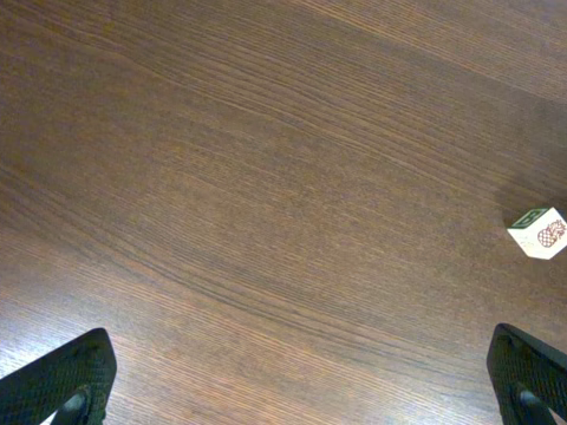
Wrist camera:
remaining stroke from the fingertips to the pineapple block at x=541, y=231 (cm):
19.4
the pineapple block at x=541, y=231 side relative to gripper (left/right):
right
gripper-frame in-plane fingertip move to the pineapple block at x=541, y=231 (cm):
18.8 right, 7.4 down
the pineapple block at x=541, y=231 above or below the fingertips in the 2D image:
above
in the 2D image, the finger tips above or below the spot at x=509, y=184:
below
